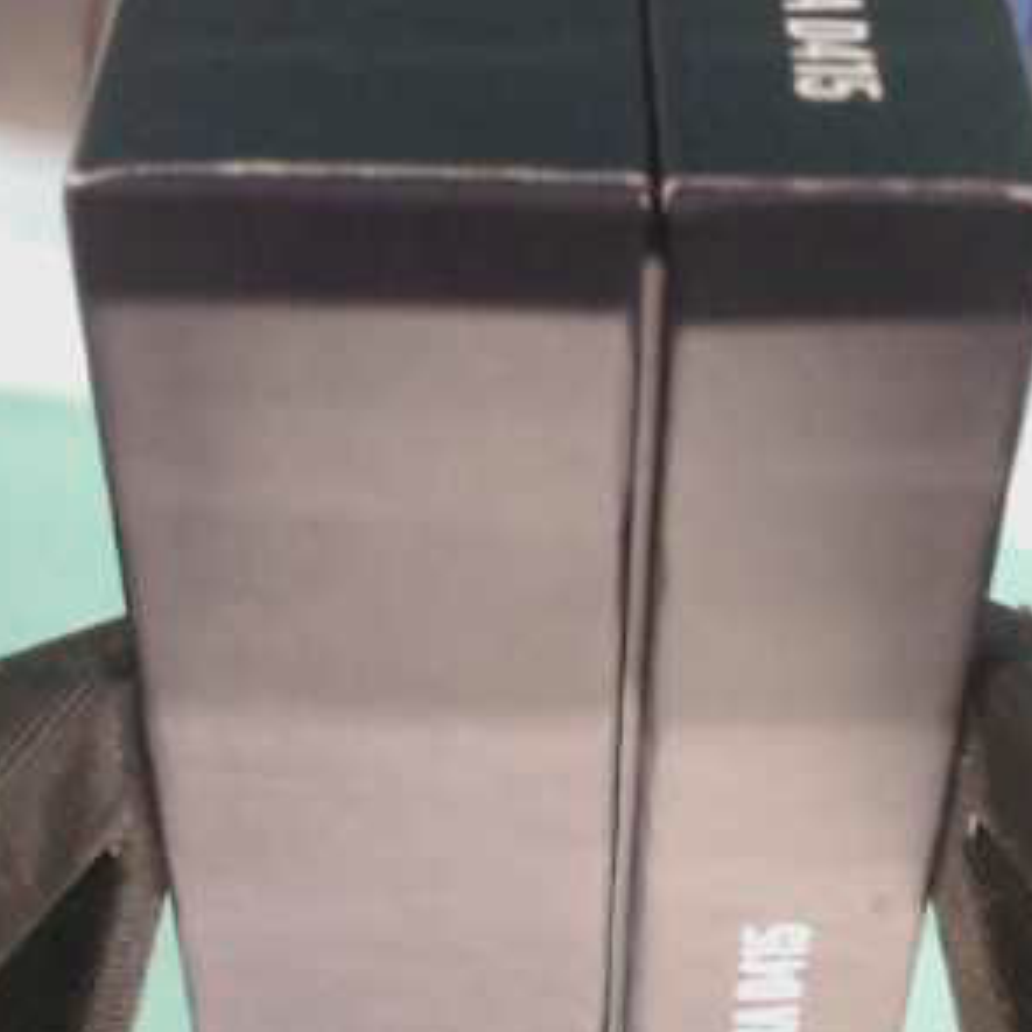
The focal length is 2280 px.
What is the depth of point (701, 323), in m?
0.107
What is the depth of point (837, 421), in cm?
11.2
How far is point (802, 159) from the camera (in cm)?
10.5
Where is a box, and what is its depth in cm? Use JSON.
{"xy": [571, 708], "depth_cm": 12.7}
